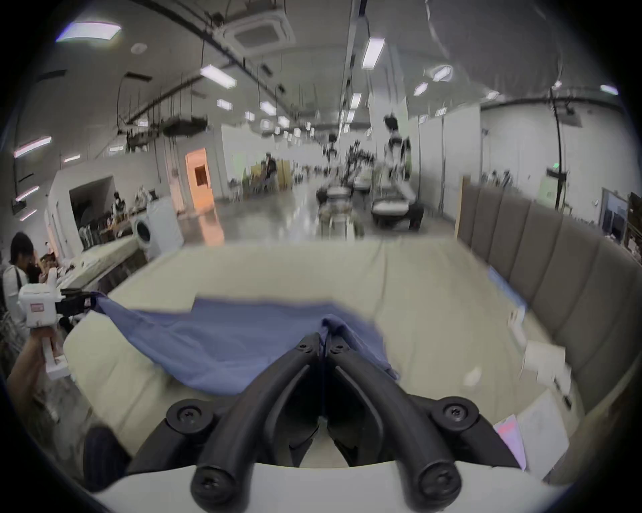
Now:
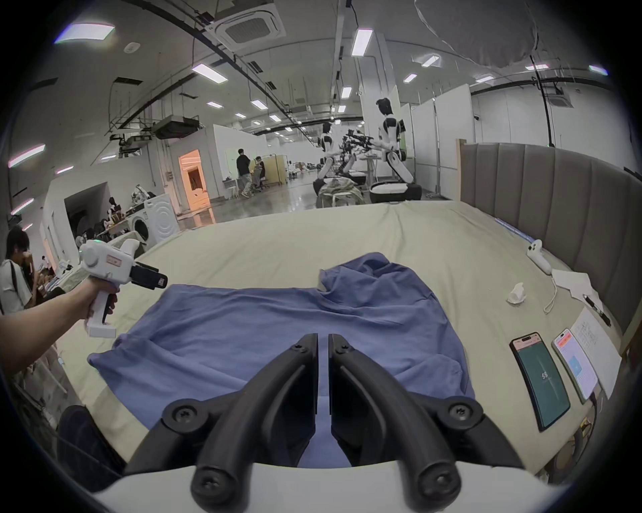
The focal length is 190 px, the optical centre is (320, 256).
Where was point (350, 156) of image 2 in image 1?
[355, 167]
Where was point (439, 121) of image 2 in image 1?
[447, 138]
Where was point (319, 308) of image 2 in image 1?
hidden
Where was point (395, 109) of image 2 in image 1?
[402, 124]
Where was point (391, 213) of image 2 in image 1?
[380, 257]
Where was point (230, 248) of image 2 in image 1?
[223, 287]
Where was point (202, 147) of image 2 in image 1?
[209, 146]
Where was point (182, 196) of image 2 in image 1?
[186, 194]
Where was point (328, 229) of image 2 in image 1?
[314, 277]
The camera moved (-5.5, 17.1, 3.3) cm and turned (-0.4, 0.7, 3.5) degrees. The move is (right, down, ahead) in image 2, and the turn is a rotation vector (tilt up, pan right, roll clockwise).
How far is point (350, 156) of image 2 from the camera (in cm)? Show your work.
Match in image 1: (355, 167)
Lens distortion: too large to triangulate
Depth ≈ 374.2 cm
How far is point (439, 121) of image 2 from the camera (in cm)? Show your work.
Match in image 1: (447, 138)
Lens distortion: too large to triangulate
Depth ≈ 210.0 cm
